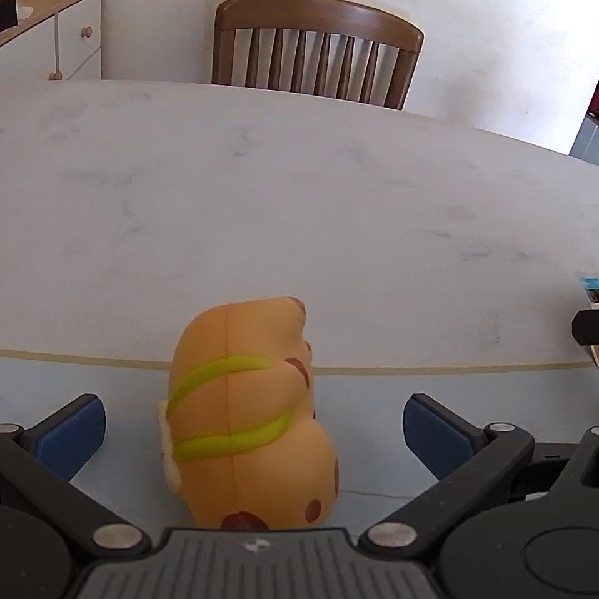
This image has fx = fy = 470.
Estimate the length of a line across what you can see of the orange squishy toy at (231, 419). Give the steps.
Actual size ≈ 4.3 cm
Opposite edges: (160, 429), (314, 409)
Size in the image = √((314 - 160)² + (429 - 409)²) = 155 px
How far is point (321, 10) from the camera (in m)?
0.830
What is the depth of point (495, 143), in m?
0.417
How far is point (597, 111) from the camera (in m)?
2.140
